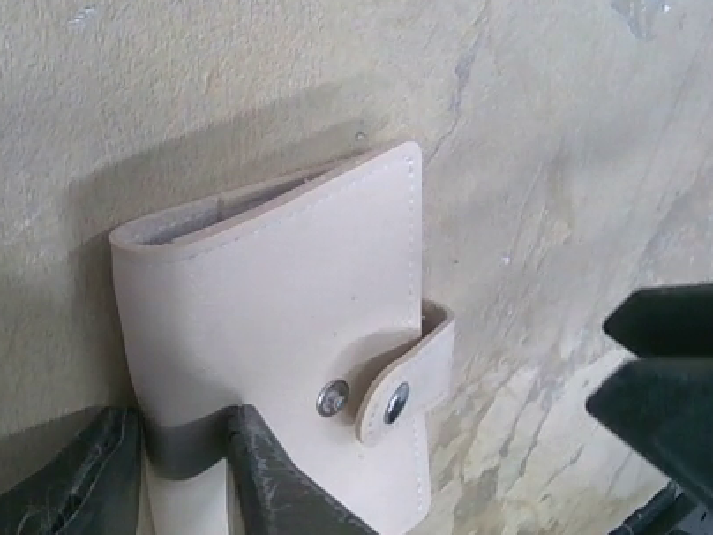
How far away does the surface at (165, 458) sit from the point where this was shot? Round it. around 14 centimetres
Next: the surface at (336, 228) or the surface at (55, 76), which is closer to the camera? the surface at (55, 76)
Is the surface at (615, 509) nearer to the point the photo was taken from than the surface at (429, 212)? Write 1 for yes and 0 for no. 0
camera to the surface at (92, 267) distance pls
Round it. around 13 centimetres
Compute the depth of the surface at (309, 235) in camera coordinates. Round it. around 14 centimetres
